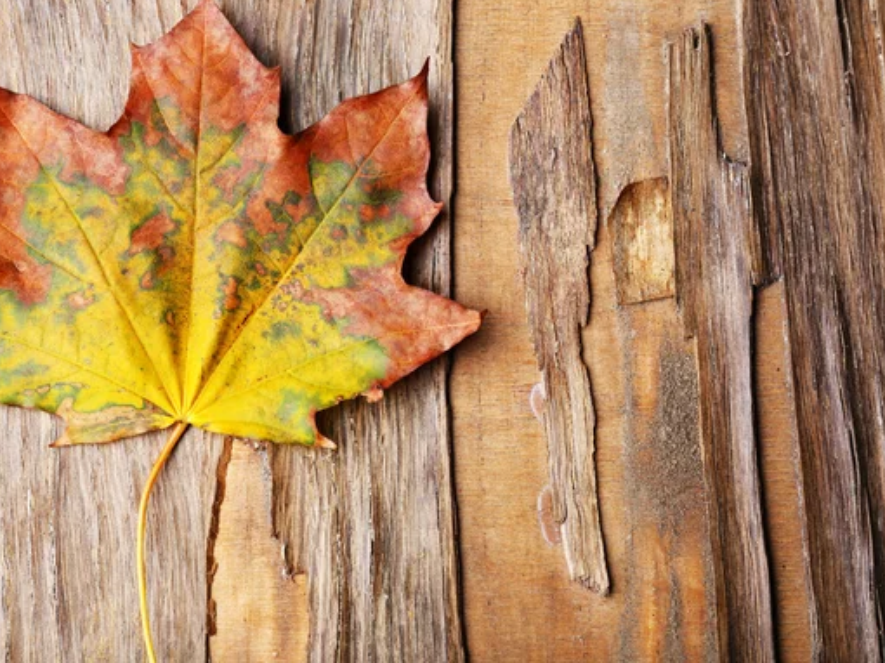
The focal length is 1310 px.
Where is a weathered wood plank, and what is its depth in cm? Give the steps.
Position in the image: (561, 292)
Opposite edges: (576, 21), (576, 578)
Apparent size = 578 - 21 = 557 px
True size ≈ 14.0 cm
Depth = focal length * true size / apparent size = 1310 * 14.0 / 557 = 32.9 cm
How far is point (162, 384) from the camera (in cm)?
31.8
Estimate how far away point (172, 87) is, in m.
0.318
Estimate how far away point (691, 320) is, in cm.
32.8
